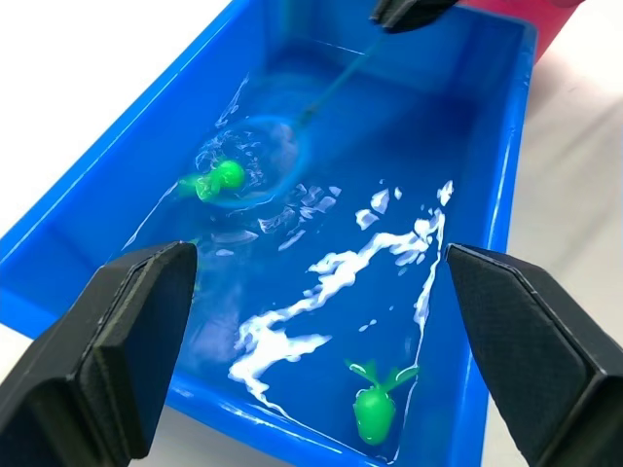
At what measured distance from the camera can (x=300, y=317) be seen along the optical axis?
199mm

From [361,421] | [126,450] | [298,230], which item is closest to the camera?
[126,450]

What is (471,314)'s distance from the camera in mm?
89

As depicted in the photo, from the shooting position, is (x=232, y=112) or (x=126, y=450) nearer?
(x=126, y=450)

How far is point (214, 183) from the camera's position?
22.8 cm

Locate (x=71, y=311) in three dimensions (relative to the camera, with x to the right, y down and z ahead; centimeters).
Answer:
(-3.9, 1.3, 6.2)

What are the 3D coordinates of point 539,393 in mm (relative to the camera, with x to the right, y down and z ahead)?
(40, 28, 65)

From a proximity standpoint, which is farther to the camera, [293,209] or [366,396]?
[293,209]

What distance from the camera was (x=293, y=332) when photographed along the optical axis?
0.19 meters

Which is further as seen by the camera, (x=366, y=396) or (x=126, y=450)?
(x=366, y=396)

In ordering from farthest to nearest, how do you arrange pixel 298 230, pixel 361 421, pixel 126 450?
pixel 298 230, pixel 361 421, pixel 126 450

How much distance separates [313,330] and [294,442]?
0.08 meters

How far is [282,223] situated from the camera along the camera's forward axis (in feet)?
0.74

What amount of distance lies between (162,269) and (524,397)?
0.07 metres

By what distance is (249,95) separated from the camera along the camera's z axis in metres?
0.27

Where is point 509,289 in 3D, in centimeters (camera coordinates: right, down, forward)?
(3.9, 1.1, 7.4)

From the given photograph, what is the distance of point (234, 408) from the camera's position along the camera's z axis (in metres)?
0.12

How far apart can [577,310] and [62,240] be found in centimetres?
18.8

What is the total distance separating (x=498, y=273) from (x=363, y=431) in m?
0.11

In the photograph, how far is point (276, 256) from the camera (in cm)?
21.7

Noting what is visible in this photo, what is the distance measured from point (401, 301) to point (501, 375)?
129 millimetres

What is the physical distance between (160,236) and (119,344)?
0.17 meters

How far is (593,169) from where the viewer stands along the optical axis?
305 mm
